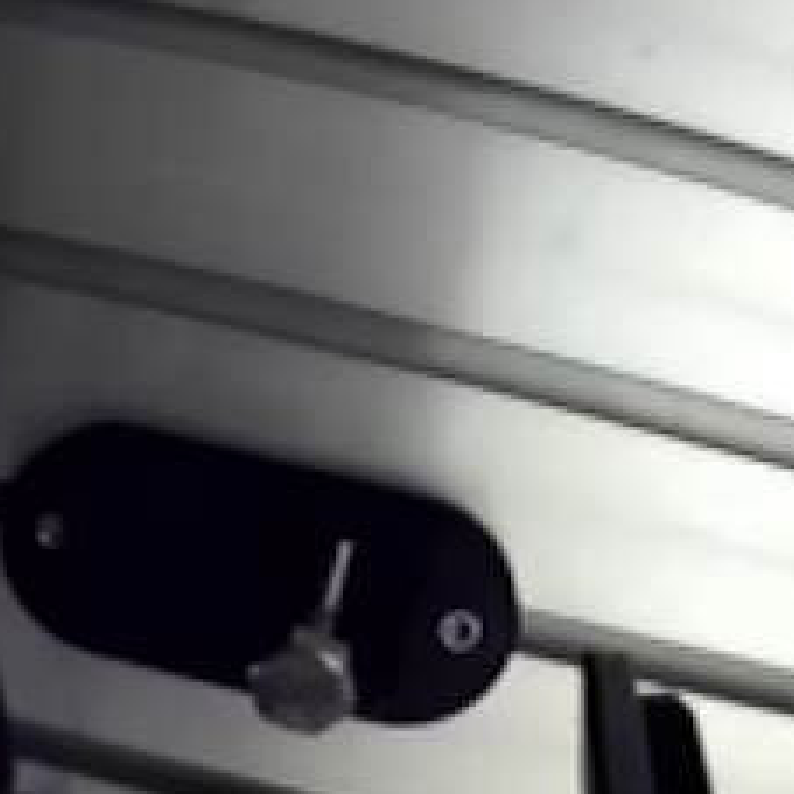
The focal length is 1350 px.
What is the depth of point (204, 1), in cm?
23.8
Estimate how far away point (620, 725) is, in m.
0.146
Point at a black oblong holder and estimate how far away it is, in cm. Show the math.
Position in the image: (176, 533)
Endpoints: (231, 684), (284, 463)
Size in pixels = √((284 - 231)² + (684 - 463)²) = 227 px
Physical size ≈ 4.4 cm
Distance = focal length × physical size / size in pixels = 1350 × 4.4 / 227 = 26.2 cm
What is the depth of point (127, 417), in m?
0.255
